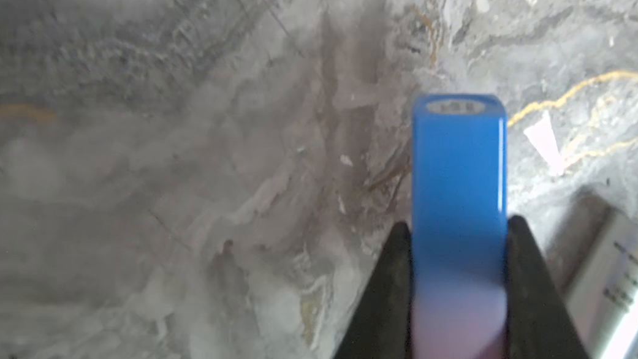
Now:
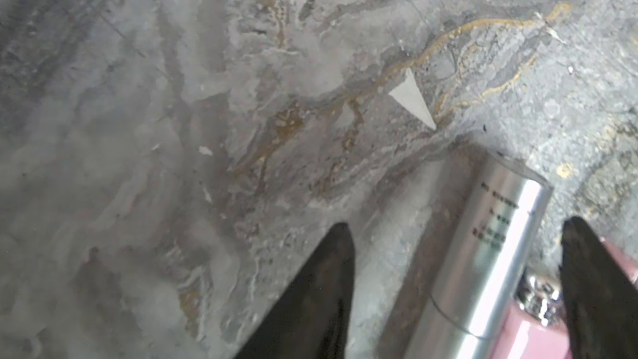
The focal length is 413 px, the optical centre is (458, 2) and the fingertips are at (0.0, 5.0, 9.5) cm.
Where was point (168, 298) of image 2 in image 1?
[290, 303]
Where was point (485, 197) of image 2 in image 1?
[619, 258]
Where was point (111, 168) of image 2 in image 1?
[256, 163]
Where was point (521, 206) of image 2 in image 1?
out of view
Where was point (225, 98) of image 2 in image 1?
[372, 111]
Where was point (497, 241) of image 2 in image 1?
[627, 305]
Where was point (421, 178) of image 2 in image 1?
[541, 222]
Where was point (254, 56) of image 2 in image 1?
[405, 73]
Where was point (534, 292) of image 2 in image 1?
out of view
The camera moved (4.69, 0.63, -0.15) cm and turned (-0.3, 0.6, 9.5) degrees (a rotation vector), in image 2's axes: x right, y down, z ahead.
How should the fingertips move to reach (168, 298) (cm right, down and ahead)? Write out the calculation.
In image 1: (290, 303)
Lens distortion: small
With the camera's turn undone = (290, 303) rotated by (0.3, -0.6, -9.5) degrees = (338, 325)
Parallax in x = 338 - 168 = 170 px
Pixels from centre = 338 - 458 = -120 px
Depth = (focal length · move right - pixels from centre · move ahead) / parallax = (413 · 4.69 - (-120) · (-0.15)) / 170 = (1936.97 - 18) / 170 = 1918.97 / 170 = 11.3 cm
Right of the camera ≈ -7.9 cm
Down from the camera ≈ 7.6 cm
From the fingertips = (right, down, depth) - fingertips = (-7.9, 7.6, 11.3) - (0.0, 5.0, 9.5) = (-7.9, 2.6, 1.8) cm
Between the fingers? no
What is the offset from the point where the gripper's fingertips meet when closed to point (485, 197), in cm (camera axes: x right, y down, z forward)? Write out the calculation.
In image 1: (619, 258)
Lens distortion: small
With the camera's turn undone = (619, 258) rotated by (0.3, -0.6, -9.5) degrees = (653, 224)
Parallax in x = 653 - 485 = 168 px
Pixels from centre = 653 - 458 = 195 px
Depth = (focal length · move right - pixels from centre · move ahead) / parallax = (413 · 4.69 - 195 · (-0.15)) / 168 = (1936.97 - (-29.25)) / 168 = 1966.22 / 168 = 11.7 cm
Right of the camera ≈ 0.8 cm
Down from the camera ≈ 5.2 cm
From the fingertips = (right, down, depth) - fingertips = (0.8, 5.2, 11.7) - (0.0, 5.0, 9.5) = (0.8, 0.2, 2.2) cm
Between the fingers? no
